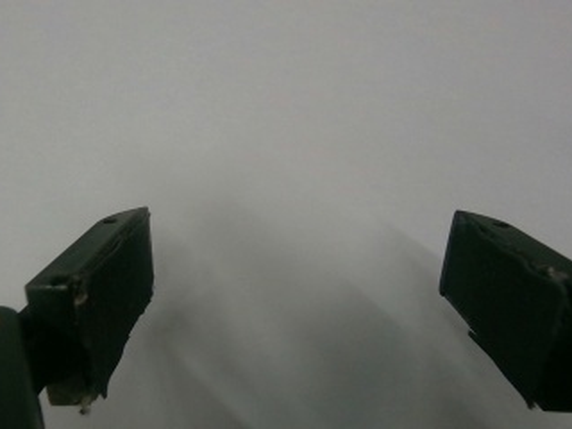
The z-distance from the camera to point column 79, row 149 is 15.3 cm.
The actual distance between point column 326, row 295 and point column 240, row 299 is close to 2.9 cm.
Relative to the camera, point column 208, row 117 sits at a depth of 16.9 cm.
Point column 394, row 104 lies at roughly 18.3 cm from the camera.
From the look of it, point column 117, row 147 is 15.6 cm from the camera.
In camera coordinates, point column 240, row 299 has a depth of 13.2 cm.
In this image, the depth of point column 269, row 92 is roughly 17.9 cm.
